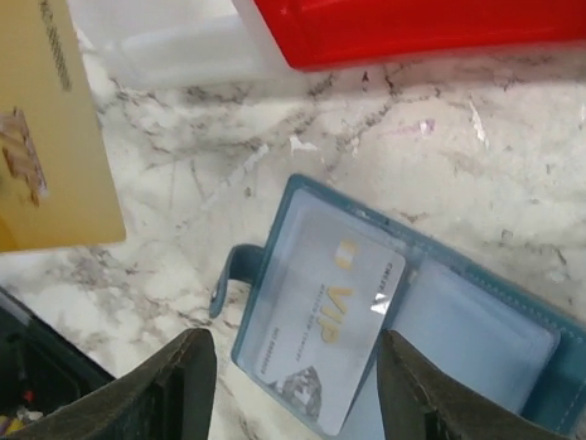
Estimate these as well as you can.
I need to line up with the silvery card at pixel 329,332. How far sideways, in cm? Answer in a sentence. Centering the tool tip on the silvery card at pixel 329,332 calls for a sideways translation of 1.2 centimeters right.
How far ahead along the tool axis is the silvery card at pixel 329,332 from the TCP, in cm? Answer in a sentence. To be level with the silvery card at pixel 329,332, the gripper must still advance 5.1 centimeters.
